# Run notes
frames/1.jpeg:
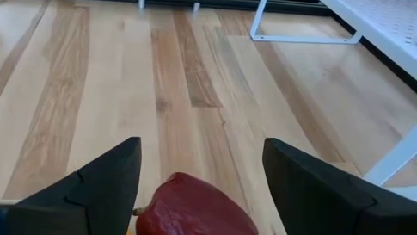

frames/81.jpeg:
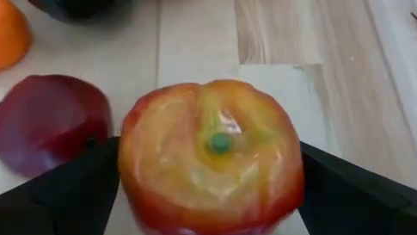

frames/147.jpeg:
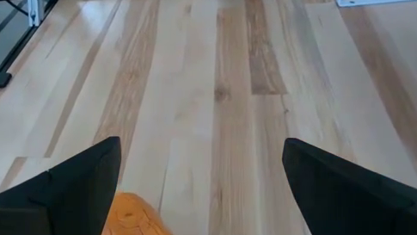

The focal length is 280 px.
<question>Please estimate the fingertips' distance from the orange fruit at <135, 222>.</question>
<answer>About 11.4 cm</answer>
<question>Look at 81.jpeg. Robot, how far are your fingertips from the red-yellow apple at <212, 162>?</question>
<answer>About 3.9 cm</answer>
